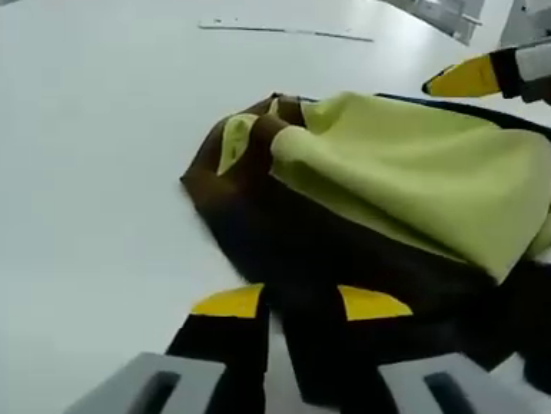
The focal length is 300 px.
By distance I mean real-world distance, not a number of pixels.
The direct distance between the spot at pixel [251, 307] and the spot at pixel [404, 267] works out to 6.0 cm.
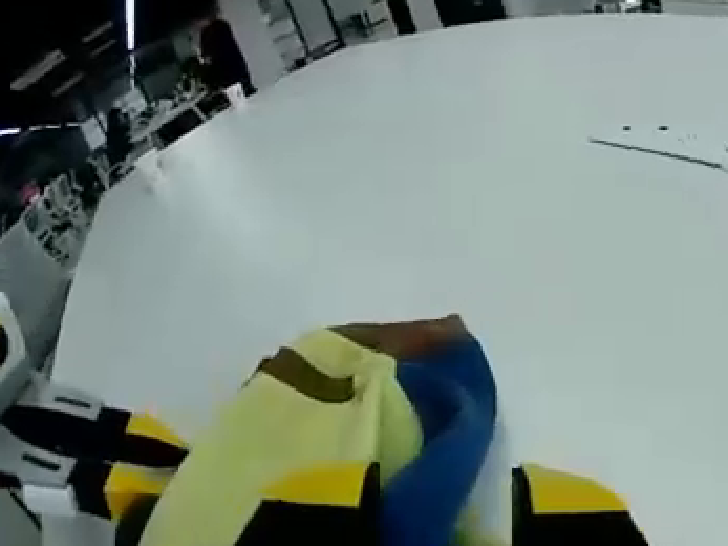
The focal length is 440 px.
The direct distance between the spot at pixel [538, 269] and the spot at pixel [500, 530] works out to 15.4 cm.
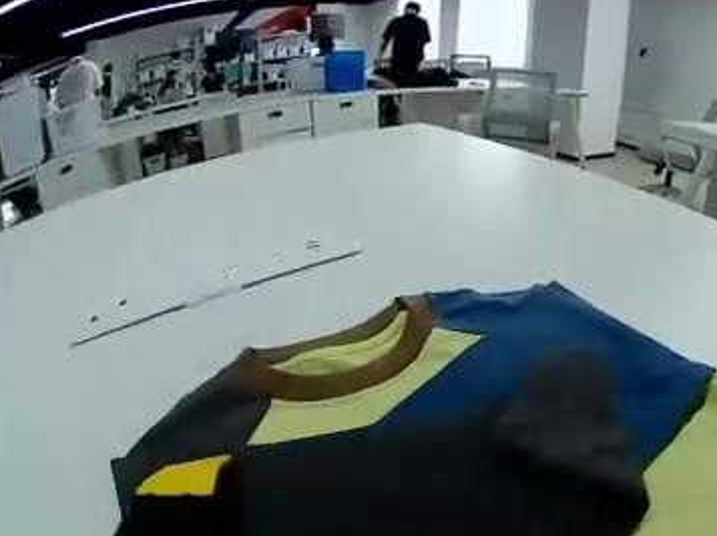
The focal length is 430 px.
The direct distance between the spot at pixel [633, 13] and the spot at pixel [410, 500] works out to 576.9 cm.
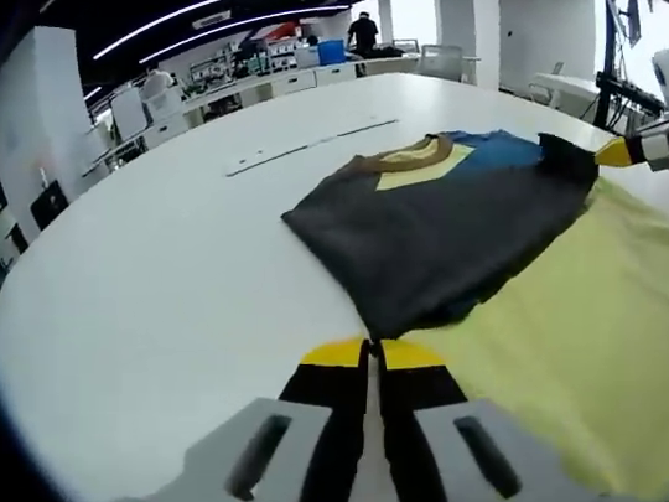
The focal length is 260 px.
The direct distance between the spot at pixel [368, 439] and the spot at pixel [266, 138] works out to 46.8 cm.
